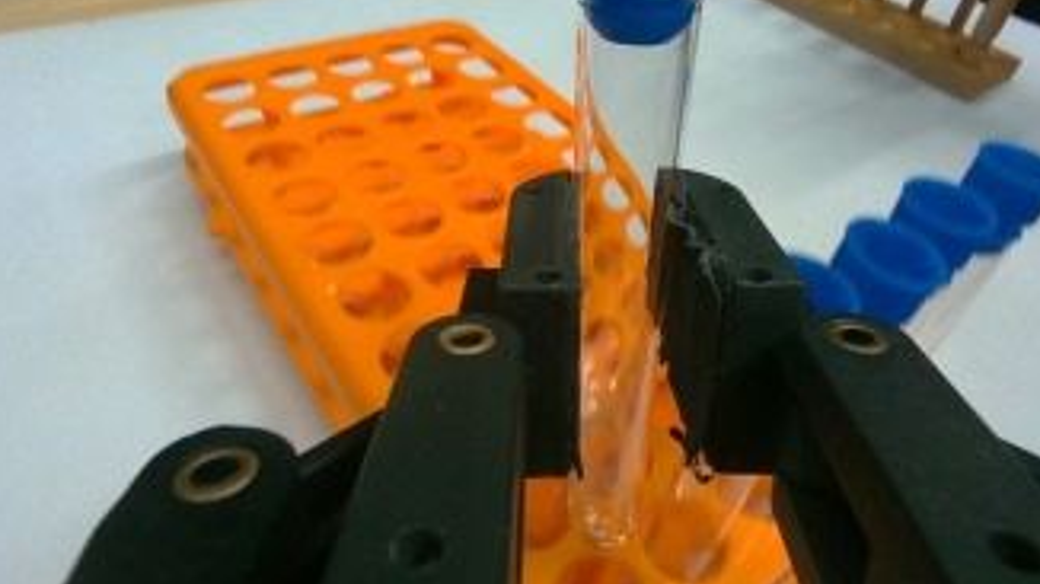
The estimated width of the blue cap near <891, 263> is 0.016 metres.
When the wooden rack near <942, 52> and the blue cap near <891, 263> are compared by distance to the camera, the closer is the blue cap.
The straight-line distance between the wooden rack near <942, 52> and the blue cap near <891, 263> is 0.400 metres.
